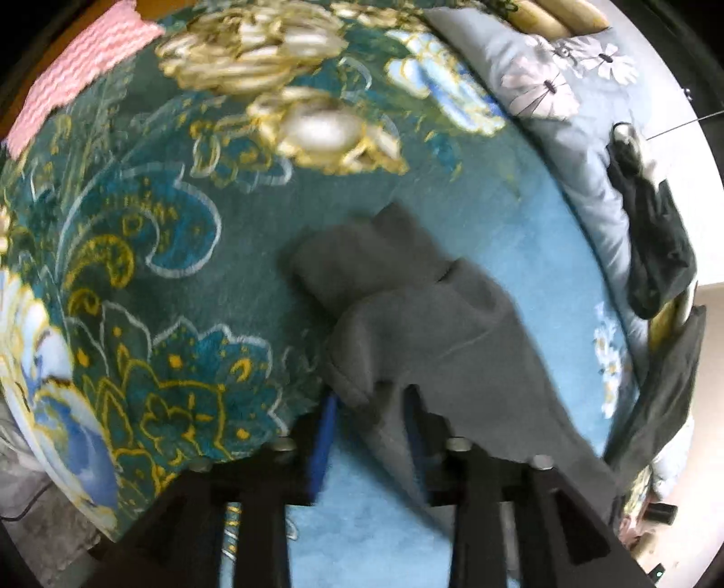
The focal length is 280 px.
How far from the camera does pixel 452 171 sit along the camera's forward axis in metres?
0.197

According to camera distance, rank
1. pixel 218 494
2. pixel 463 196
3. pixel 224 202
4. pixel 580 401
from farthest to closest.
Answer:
pixel 580 401
pixel 463 196
pixel 224 202
pixel 218 494

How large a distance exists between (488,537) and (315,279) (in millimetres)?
135

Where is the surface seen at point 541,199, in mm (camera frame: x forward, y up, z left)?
(252, 133, -198)

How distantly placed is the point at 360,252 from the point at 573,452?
299 mm

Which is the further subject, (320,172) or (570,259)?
(570,259)

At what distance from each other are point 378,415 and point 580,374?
11.56 inches

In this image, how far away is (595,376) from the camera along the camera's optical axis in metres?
0.284

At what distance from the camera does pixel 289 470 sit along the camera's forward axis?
0.067 meters

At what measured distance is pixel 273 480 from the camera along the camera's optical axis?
6.1 cm

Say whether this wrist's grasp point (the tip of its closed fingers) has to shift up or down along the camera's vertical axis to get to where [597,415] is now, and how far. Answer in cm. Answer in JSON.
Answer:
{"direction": "down", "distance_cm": 11.0}

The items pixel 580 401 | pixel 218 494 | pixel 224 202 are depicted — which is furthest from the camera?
pixel 580 401

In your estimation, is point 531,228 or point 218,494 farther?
point 531,228

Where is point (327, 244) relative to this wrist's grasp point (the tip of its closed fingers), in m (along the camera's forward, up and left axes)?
(0.018, 0.074, 0.022)

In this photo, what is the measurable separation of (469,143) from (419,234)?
13.3 centimetres

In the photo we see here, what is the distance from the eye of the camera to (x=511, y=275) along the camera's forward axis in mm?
221

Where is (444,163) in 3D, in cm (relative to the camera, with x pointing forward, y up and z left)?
(19.5, 12.3, -6.3)

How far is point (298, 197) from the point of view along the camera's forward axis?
0.500 feet

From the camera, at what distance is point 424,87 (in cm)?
19.8

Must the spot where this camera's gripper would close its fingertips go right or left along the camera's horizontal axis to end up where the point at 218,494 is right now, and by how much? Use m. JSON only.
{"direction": "left", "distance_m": 0.041}

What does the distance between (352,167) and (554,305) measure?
0.247 m

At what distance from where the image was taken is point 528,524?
0.049 metres

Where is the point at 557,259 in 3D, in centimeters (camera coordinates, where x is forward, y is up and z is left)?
(25.9, 6.5, -21.7)

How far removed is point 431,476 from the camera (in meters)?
0.067

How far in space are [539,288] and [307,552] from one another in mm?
308

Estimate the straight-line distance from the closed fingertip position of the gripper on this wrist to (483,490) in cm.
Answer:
8.1

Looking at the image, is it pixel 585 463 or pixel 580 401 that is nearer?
pixel 585 463
